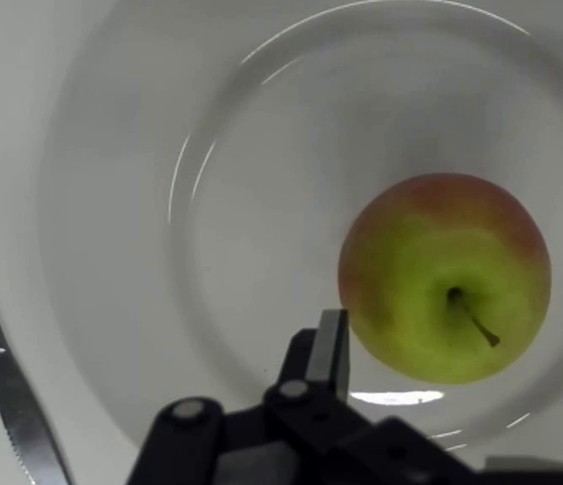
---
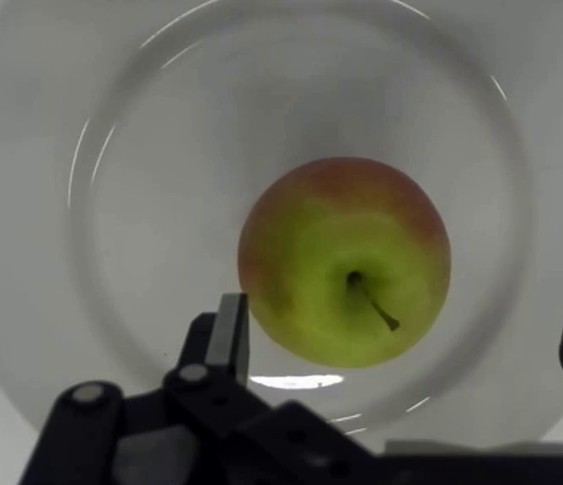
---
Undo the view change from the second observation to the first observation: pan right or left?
right
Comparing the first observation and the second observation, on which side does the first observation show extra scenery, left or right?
left
